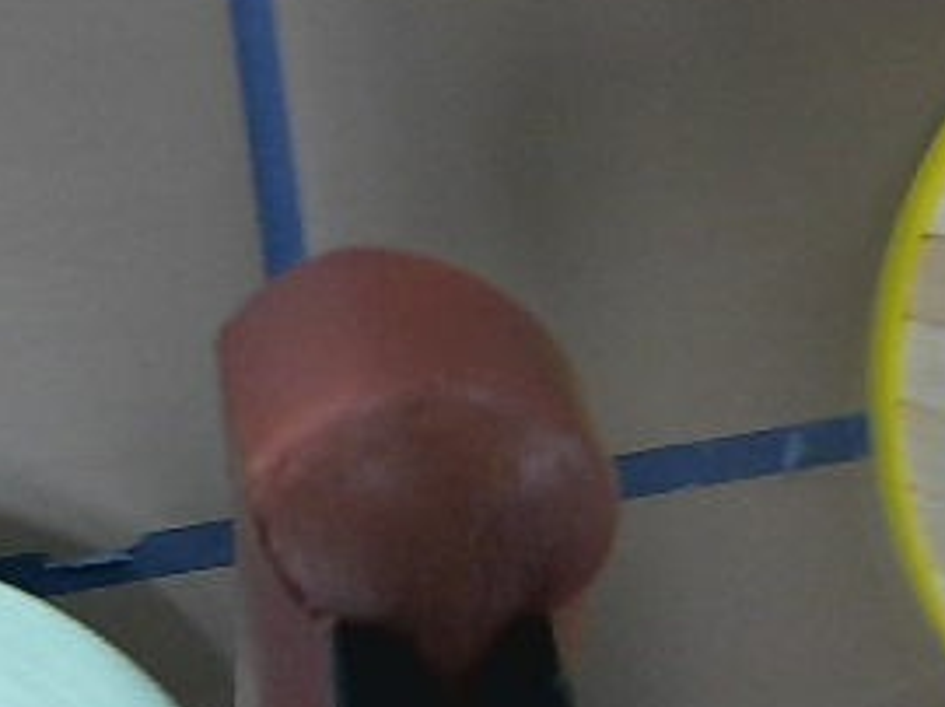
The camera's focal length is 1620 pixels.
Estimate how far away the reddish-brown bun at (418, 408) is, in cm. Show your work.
Actual size ~ 4.0 cm
Edges: (410, 253), (432, 658)
Size in the image = sqrt((432 - 410)**2 + (658 - 253)**2) = 406 px
Distance from the camera = focal length * actual size / size in the image = 1620 * 4.0 / 406 = 16.0 cm
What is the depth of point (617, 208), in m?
0.370
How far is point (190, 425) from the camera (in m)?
0.366
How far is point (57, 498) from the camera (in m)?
0.365
